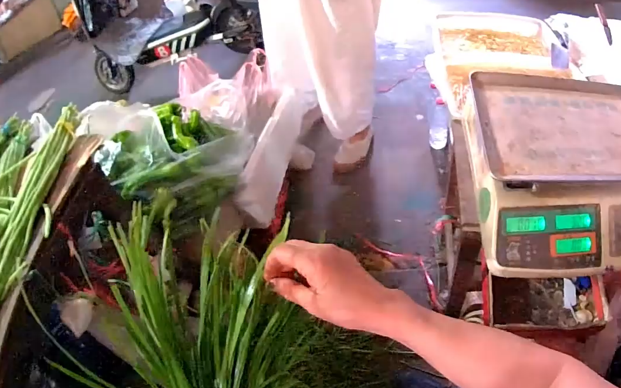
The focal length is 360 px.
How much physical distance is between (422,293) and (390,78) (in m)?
1.028

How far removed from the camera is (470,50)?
2.729ft

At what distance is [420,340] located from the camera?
30.9 centimetres

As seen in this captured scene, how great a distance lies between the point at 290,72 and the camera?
117.5 cm

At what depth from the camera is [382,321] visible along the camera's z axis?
1.043 feet

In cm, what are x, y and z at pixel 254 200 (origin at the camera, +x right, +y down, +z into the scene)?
(-15.2, 1.7, 96.2)

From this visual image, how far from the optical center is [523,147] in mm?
410

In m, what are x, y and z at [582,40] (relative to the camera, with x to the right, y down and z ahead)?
(0.710, -0.435, 0.709)

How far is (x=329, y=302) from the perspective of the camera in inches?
13.12

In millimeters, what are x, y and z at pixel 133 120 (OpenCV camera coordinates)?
(-403, -152, 723)

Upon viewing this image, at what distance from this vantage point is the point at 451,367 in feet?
0.972

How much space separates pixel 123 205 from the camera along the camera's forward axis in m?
0.653

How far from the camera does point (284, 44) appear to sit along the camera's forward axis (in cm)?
101.2
